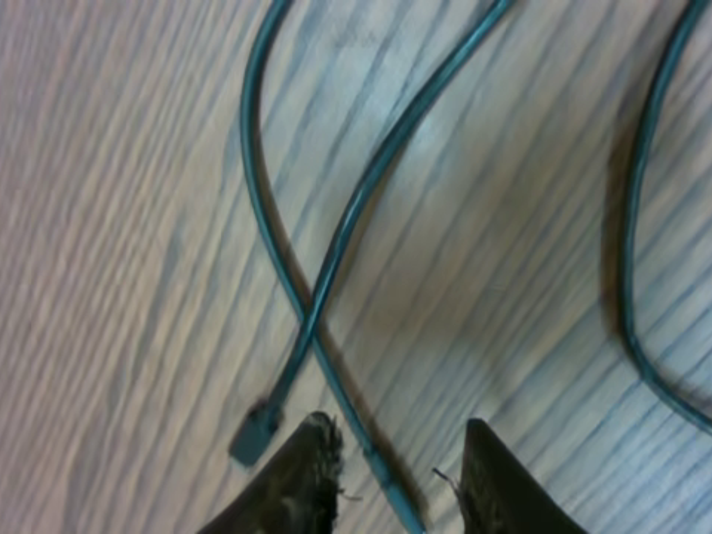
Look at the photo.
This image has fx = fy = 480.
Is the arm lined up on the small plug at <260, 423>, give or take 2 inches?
no
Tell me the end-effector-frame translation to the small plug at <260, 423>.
left: 2.0 inches, down: 2.0 inches, forward: 2.3 inches
